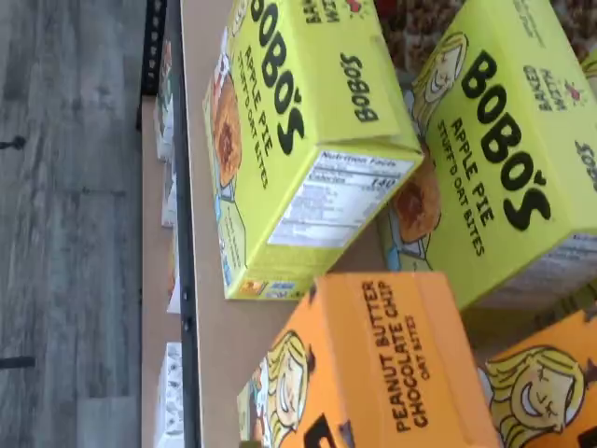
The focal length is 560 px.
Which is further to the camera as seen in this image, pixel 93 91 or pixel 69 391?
pixel 93 91

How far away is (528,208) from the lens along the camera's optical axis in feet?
0.82

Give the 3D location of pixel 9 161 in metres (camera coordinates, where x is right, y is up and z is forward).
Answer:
(-0.613, 0.149, 1.171)

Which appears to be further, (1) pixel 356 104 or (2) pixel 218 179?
(2) pixel 218 179

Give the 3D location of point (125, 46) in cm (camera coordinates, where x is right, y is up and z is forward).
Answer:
(-45.8, 47.5, 143.3)

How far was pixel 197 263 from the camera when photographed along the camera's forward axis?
1.115 feet

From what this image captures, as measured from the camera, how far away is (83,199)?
3.836 ft

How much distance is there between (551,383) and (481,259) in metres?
0.07

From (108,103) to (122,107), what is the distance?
0.03m

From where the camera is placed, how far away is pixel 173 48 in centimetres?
47.3

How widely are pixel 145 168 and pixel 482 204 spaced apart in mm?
990

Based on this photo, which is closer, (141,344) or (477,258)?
(477,258)

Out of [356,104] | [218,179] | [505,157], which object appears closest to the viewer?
[356,104]

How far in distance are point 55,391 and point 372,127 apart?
92.9cm

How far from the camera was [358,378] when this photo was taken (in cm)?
16.5

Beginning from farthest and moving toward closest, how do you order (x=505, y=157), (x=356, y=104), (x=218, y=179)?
(x=218, y=179), (x=505, y=157), (x=356, y=104)

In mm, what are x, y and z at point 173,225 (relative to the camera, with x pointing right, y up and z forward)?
(-257, 17, 1092)

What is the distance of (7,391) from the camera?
947 millimetres

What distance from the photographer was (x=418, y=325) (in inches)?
7.00

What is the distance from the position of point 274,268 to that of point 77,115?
3.724ft

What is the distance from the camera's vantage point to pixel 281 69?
0.809ft

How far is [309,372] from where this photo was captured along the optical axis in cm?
18.6

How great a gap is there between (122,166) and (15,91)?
0.30 meters
